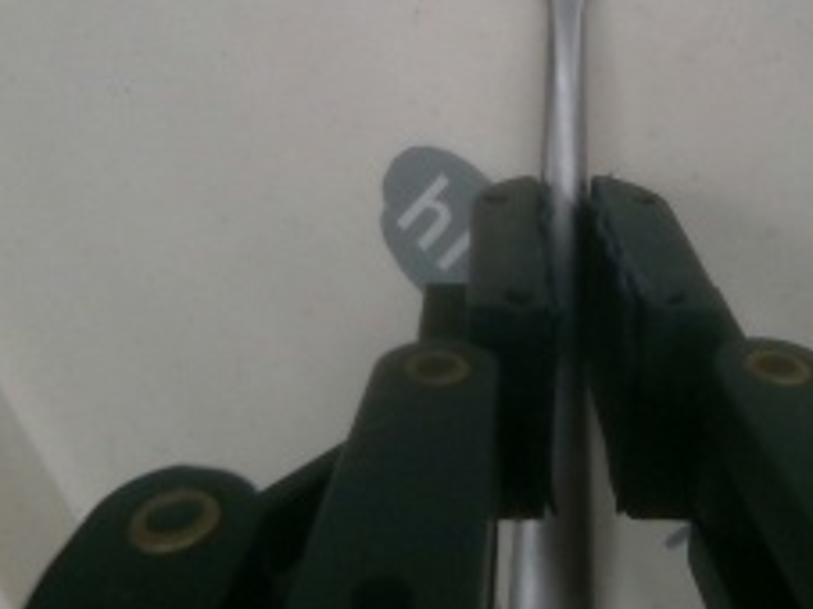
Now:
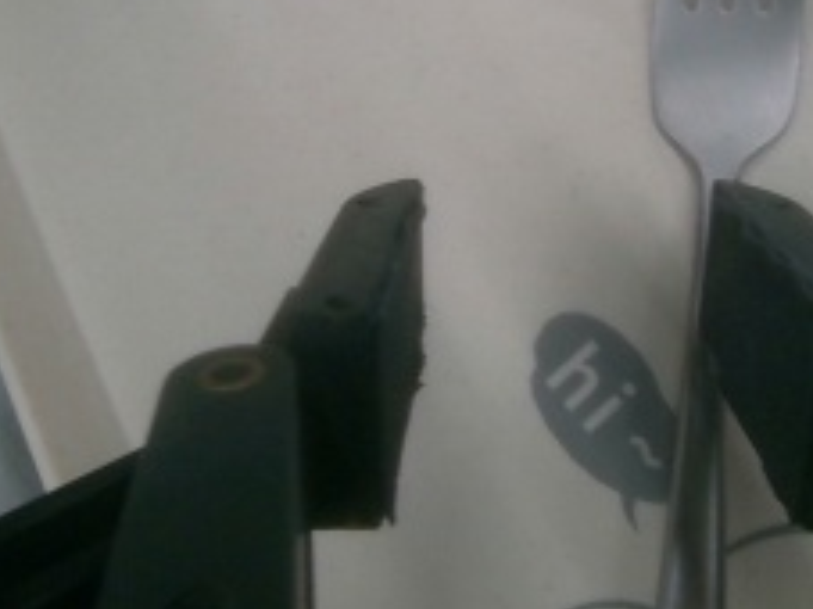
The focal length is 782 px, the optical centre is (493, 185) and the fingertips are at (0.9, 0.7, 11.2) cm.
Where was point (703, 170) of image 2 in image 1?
out of view
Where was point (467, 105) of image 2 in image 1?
out of view
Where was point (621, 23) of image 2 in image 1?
out of view
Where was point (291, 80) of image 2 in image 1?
out of view
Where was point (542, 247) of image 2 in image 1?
[385, 79]
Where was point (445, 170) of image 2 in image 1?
[282, 2]
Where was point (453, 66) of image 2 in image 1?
out of view
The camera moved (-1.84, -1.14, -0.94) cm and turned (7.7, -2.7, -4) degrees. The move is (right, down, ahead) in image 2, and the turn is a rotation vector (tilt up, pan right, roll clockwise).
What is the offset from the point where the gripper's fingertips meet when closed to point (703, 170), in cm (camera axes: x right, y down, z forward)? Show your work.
Same point in image 1: out of view, so can't triangulate
Depth by eye ≈ 12.7 cm
Right of the camera = (x - centre x) × depth / focal length = (703 - 493) × 12.7 / 782 = 3.4 cm
Down from the camera = (y - centre y) × depth / focal length = (170 - 185) × 12.7 / 782 = -0.2 cm
Offset = (right, down, depth) - fingertips = (3.4, -0.2, 12.7) - (0.9, 0.7, 11.2) = (2.5, -0.9, 1.5) cm
Between the fingers? no
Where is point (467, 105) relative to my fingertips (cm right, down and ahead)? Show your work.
Same point in image 1: out of view, so can't triangulate
Depth by eye ≈ 13.9 cm
Right of the camera = (x - centre x) × depth / focal length = (467 - 493) × 13.9 / 782 = -0.5 cm
Down from the camera = (y - centre y) × depth / focal length = (105 - 185) × 13.9 / 782 = -1.4 cm
Offset = (right, down, depth) - fingertips = (-0.5, -1.4, 13.9) - (0.9, 0.7, 11.2) = (-1.4, -2.1, 2.7) cm
Between the fingers? no
